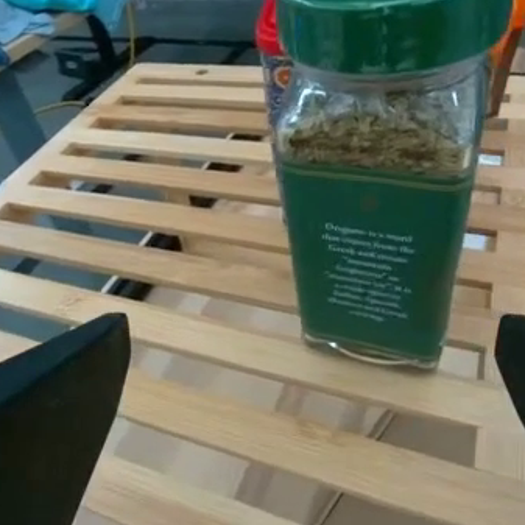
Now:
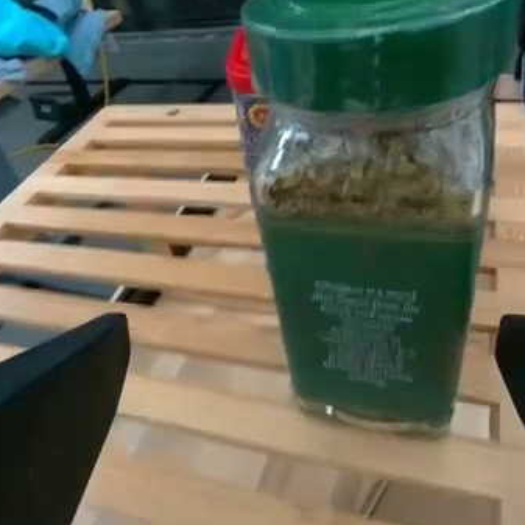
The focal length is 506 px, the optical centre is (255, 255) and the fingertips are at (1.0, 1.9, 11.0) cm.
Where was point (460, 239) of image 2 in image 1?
[450, 188]
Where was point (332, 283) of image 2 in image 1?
[339, 226]
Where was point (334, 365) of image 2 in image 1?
[338, 301]
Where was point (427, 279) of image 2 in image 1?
[422, 224]
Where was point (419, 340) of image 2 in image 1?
[413, 279]
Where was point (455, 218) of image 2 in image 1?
[446, 170]
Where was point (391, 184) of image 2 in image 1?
[394, 138]
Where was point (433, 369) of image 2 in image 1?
[425, 310]
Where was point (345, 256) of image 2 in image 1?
[351, 201]
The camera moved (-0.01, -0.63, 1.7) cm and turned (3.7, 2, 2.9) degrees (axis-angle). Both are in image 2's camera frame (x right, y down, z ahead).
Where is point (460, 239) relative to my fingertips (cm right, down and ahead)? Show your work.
In image 1: (450, 188)
Lens distortion: small
Without the rotation = (450, 188) rotated by (-3.7, -2, -2.9) degrees = (426, 213)
Disparity in x = 426 - 460 = -34 px
Pixels from centre = 426 - 255 = 171 px
Depth = (focal length * move right - pixels from centre * move ahead) / disparity = (506 * (-0.01) - 171 * 1.7) / (-34) = (-5.06 - 290.7) / (-34) = -295.76 / (-34) = 8.7 cm
Right of the camera = (x - centre x) * depth / focal length = (460 - 255) * 8.7 / 506 = 3.5 cm
Down from the camera = (y - centre y) * depth / focal length = (239 - 255) * 8.7 / 506 = -0.3 cm
Offset = (right, down, depth) - fingertips = (3.5, -0.3, 8.7) - (1.0, 1.9, 11.0) = (2.5, -2.2, -2.3) cm
Would closing now pinch that exact spot? no
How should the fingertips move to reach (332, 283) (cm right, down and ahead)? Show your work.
In image 1: (339, 226)
Lens distortion: small
Without the rotation = (339, 226) rotated by (-3.7, -2, -2.9) degrees = (320, 255)
Disparity in y = 255 - 283 = -28 px
Pixels from centre = 255 - 255 = 0 px
Depth = (focal length * move down - pixels from centre * move ahead) / disparity = (506 * (-0.63) - 0 * 1.7) / (-28) = (-318.78 - 0) / (-28) = -318.78 / (-28) = 11.4 cm
Right of the camera = (x - centre x) * depth / focal length = (332 - 255) * 11.4 / 506 = 1.7 cm
Down from the camera = (y - centre y) * depth / focal length = (283 - 255) * 11.4 / 506 = 0.6 cm
Offset = (right, down, depth) - fingertips = (1.7, 0.6, 11.4) - (1.0, 1.9, 11.0) = (0.7, -1.3, 0.4) cm
Would closing now pinch that exact spot? maybe
